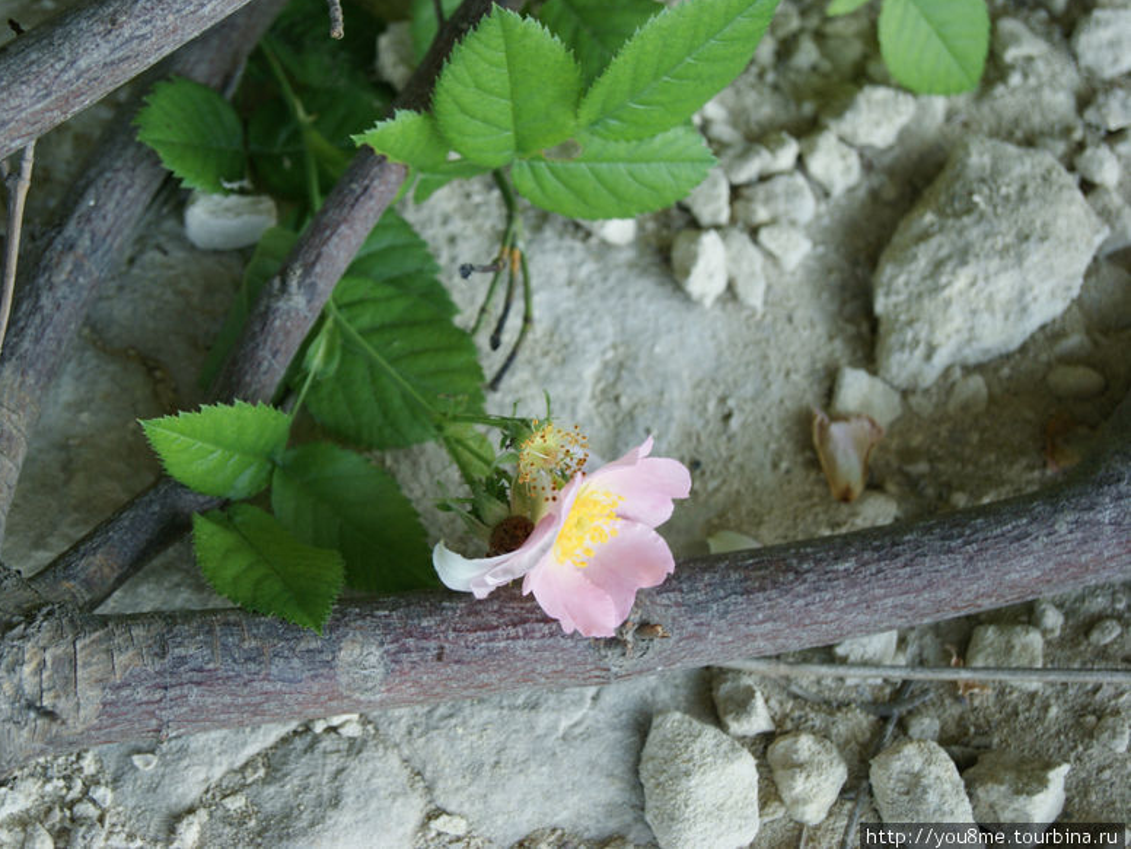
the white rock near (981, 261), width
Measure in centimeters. It's about 3.4 centimeters across.
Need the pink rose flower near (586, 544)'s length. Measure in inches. Somewhere around 1.5 inches.
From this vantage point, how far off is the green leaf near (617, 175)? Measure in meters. Estimated at 0.310 meters.
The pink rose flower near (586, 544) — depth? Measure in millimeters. It's about 278 millimeters away.
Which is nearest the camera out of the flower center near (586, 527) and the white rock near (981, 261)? The flower center, by the look of it.
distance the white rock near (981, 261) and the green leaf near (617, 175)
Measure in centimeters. Close to 7.7 centimeters.
